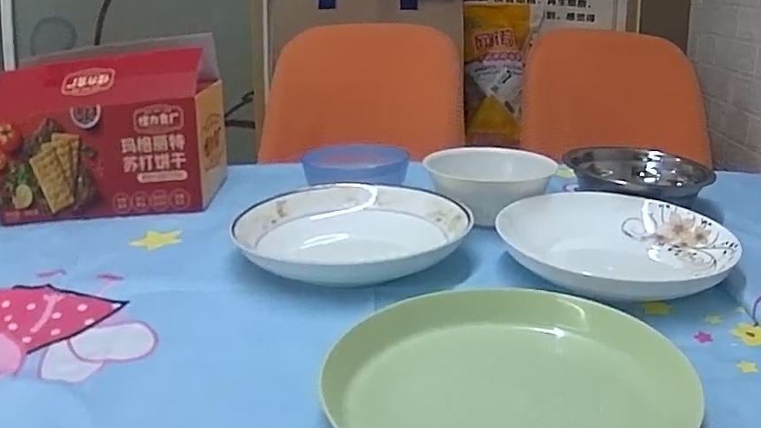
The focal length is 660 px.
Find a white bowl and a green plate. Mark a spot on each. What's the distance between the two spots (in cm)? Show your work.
White bowl: pixel (604, 245), depth ≈ 49.3 cm
Green plate: pixel (486, 404), depth ≈ 30.6 cm
Offset in the image plane ≈ 13.5 cm
Depth offset = 49.3 − 30.6 = 18.7 cm
Straight-line distance = √(offset in the image plane² + depth offset²) = √(13.5² + 18.7²) = 23.1 cm
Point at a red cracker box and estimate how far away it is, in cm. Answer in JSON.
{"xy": [105, 134], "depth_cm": 51.3}
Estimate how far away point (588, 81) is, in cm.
111.5
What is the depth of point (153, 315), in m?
0.38
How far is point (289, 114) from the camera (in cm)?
107.8
